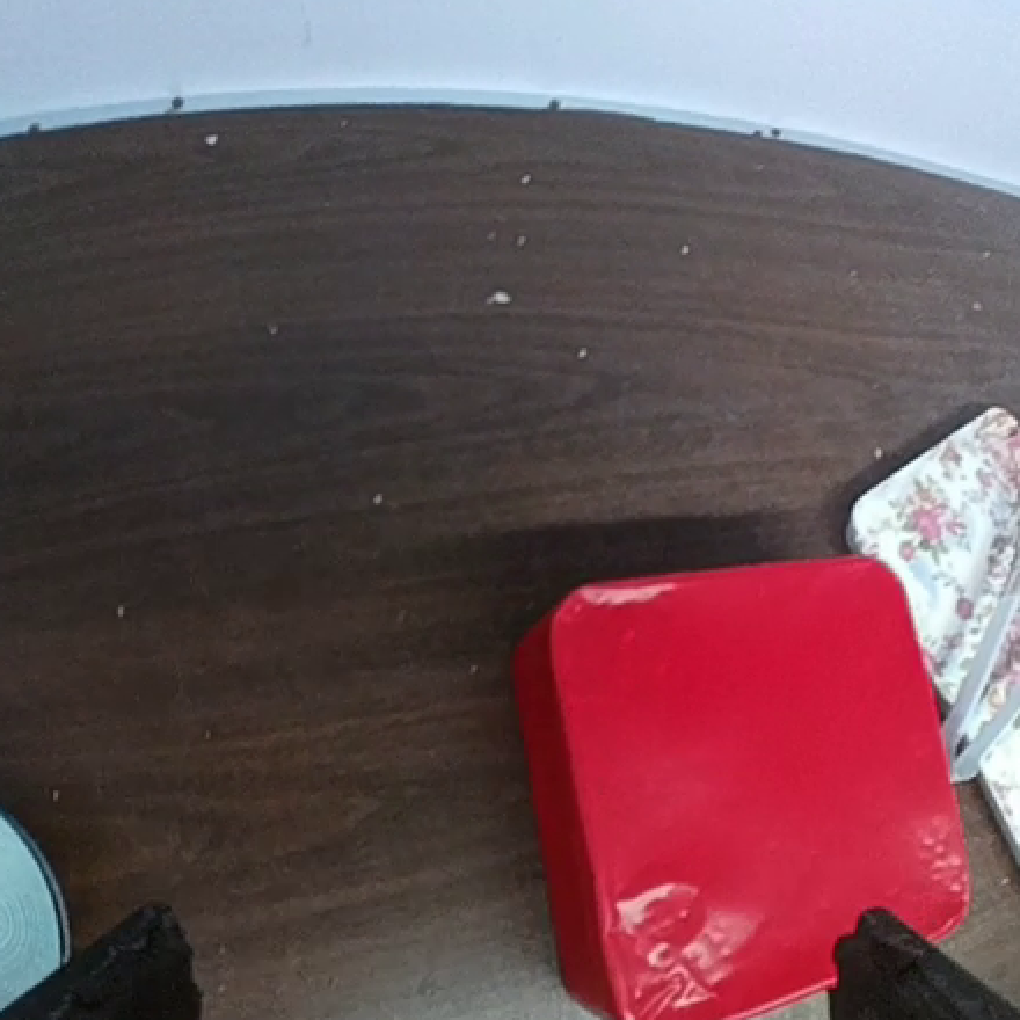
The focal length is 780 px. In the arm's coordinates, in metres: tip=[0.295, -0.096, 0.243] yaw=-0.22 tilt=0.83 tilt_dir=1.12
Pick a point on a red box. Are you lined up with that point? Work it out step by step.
Red box: at (731, 726)
Spot straight below the gripper: (382, 886)
Error right in the image ≈ 0.129 m
Error up in the image ≈ 0.063 m
Image right, in the arm's axes = (cos(yaw), sin(yaw)) = (cos(-0.22), sin(-0.22)) = (0.976, -0.218)
Image up, in the arm's axes = (-sin(yaw), cos(yaw)) = (0.218, 0.976)
Move = error right × image right + error up × image up = 0.129 × (0.976, -0.218) + 0.063 × (0.218, 0.976) = (0.140, 0.033) m
Goal = tip + move = (0.295, -0.096) + (0.140, 0.033) = (0.435, -0.063) m
Length of the move = √(0.140² + 0.033²) = 0.144 m
Lined up (within 0.02 m)? 0.144 ≥ 0.02, so no
